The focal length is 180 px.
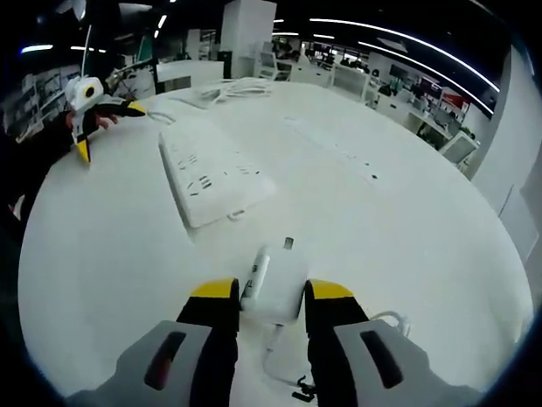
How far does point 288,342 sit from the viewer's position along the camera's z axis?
0.354 ft

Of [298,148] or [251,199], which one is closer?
[251,199]

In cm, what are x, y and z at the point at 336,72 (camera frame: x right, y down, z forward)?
(77.8, -157.1, 170.6)

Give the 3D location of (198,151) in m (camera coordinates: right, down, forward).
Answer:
(-0.086, -0.061, 0.202)

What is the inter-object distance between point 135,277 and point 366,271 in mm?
214

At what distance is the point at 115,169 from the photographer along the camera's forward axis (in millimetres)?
213

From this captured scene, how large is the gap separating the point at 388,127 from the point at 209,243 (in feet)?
2.152

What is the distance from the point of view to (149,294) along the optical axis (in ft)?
0.379

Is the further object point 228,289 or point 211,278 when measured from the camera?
point 211,278

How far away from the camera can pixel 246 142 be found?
0.288 metres

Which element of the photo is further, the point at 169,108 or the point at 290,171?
the point at 169,108

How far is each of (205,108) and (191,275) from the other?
407 mm

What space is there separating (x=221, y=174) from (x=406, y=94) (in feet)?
11.378

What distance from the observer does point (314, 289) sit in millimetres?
94

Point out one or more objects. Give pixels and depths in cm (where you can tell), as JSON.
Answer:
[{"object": "white desk", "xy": [413, 228], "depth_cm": 19.8}, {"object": "white charger", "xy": [275, 273], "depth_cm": 10.9}, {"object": "thin white cable", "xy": [285, 381]}, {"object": "power strip", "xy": [212, 171], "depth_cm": 17.8}]

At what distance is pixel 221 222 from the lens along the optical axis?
17.6 cm

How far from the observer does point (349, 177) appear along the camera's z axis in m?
0.255

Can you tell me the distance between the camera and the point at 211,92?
16.55 inches
